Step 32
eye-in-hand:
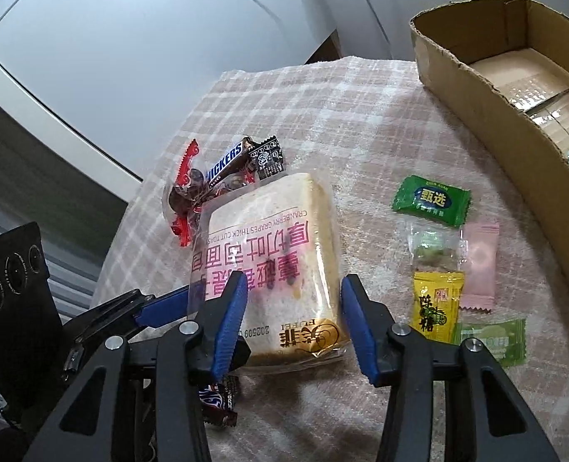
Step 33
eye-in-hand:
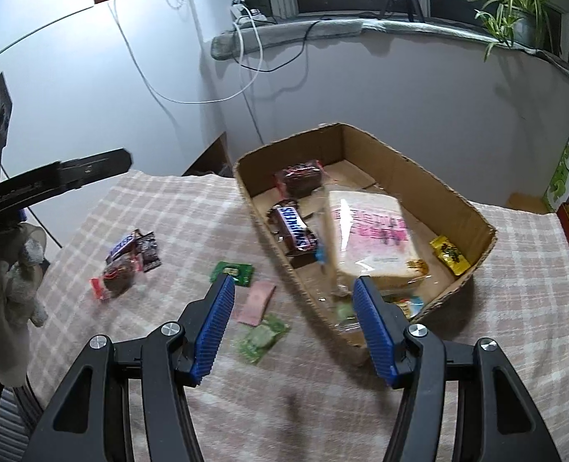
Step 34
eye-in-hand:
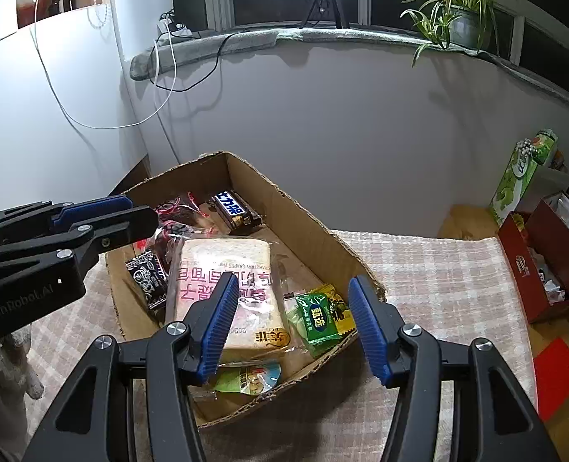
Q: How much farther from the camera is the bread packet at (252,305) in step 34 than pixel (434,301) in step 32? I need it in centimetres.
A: 7 cm.
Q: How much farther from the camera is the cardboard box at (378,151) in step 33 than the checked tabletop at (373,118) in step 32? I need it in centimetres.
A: 11 cm.
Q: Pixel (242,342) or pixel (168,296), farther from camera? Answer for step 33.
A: Pixel (168,296).
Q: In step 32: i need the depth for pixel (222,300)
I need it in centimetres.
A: 10 cm.
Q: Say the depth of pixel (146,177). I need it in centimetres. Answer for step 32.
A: 34 cm.
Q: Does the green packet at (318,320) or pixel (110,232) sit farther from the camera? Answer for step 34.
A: The green packet at (318,320).
